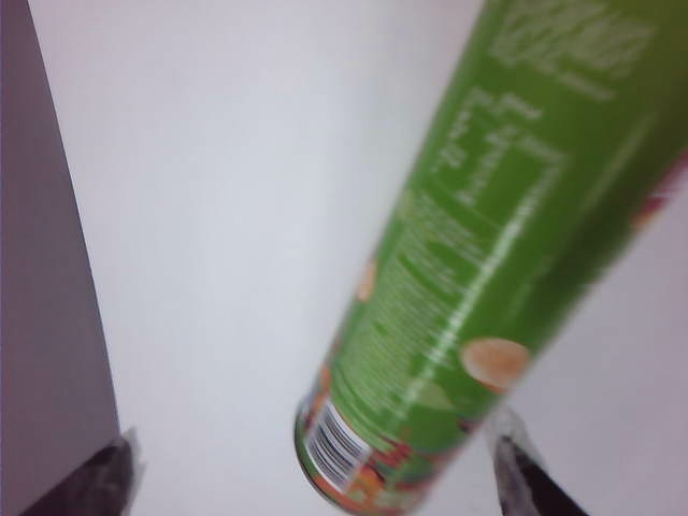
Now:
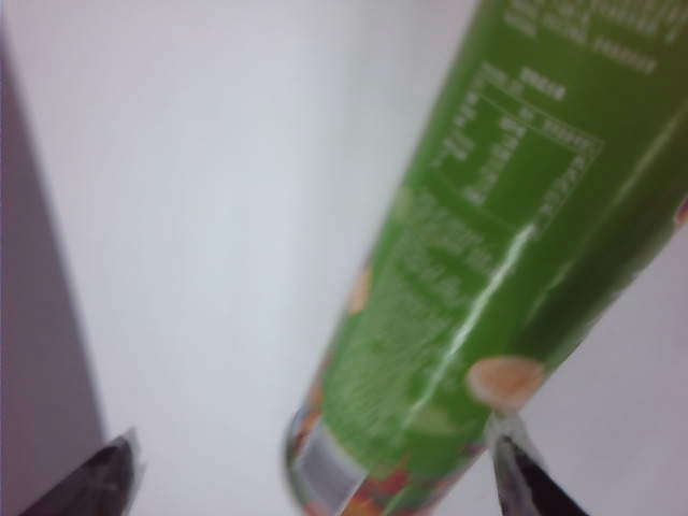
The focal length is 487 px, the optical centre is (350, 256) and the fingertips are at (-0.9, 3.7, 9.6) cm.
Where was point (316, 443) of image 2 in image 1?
[325, 420]
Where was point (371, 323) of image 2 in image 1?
[376, 309]
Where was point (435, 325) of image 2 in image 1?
[434, 310]
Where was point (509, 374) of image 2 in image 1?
[500, 356]
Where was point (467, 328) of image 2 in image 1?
[462, 313]
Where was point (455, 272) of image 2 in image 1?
[451, 264]
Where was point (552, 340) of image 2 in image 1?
[536, 326]
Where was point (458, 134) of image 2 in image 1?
[452, 146]
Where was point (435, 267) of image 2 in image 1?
[433, 259]
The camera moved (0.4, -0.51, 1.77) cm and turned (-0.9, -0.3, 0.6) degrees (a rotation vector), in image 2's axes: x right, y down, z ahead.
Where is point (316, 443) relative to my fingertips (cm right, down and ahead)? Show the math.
Same point in image 1: (325, 420)
Lens distortion: small
With the camera's turn undone = (325, 420) rotated by (0.9, 0.3, -0.6) degrees = (329, 412)
Parallax in y = 412 - 443 = -31 px
Pixels from centre = 412 - 256 = 156 px
Depth = (focal length · move down - pixels from centre · move ahead) / parallax = (487 · (-0.51) - 156 · 1.77) / (-31) = (-248.37 - 276.12) / (-31) = -524.49 / (-31) = 16.9 cm
Right of the camera = (x - centre x) · depth / focal length = (316 - 350) · 16.9 / 487 = -1.2 cm
Down from the camera = (y - centre y) · depth / focal length = (443 - 256) · 16.9 / 487 = 6.5 cm
Offset = (right, down, depth) - fingertips = (-1.2, 6.5, 16.9) - (-0.9, 3.7, 9.6) = (-0.3, 2.8, 7.3) cm
Between the fingers? no
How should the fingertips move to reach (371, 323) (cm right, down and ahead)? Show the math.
Same point in image 1: (376, 309)
Lens distortion: small
With the camera's turn undone = (376, 309) rotated by (0.9, 0.3, -0.6) degrees = (379, 301)
Parallax in y = 301 - 323 = -22 px
Pixels from centre = 301 - 256 = 45 px
Depth = (focal length · move down - pixels from centre · move ahead) / parallax = (487 · (-0.51) - 45 · 1.77) / (-22) = (-248.37 - 79.65) / (-22) = -328.02 / (-22) = 14.9 cm
Right of the camera = (x - centre x) · depth / focal length = (371 - 350) · 14.9 / 487 = 0.6 cm
Down from the camera = (y - centre y) · depth / focal length = (323 - 256) · 14.9 / 487 = 2.0 cm
Offset = (right, down, depth) - fingertips = (0.6, 2.0, 14.9) - (-0.9, 3.7, 9.6) = (1.5, -1.7, 5.3) cm
Between the fingers? no
